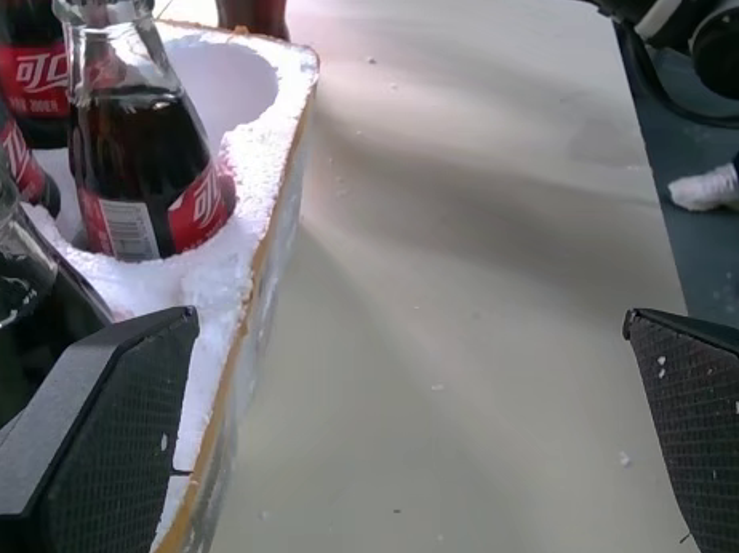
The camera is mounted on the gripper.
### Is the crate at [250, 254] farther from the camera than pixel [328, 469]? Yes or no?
No

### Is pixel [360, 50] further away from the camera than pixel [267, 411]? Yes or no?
Yes

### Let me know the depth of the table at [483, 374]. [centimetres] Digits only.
30.3

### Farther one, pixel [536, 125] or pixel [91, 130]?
pixel [536, 125]

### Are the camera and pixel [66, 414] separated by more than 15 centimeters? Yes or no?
No

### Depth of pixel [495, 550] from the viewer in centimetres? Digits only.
24.9

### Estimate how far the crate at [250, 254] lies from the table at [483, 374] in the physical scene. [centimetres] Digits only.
14.2

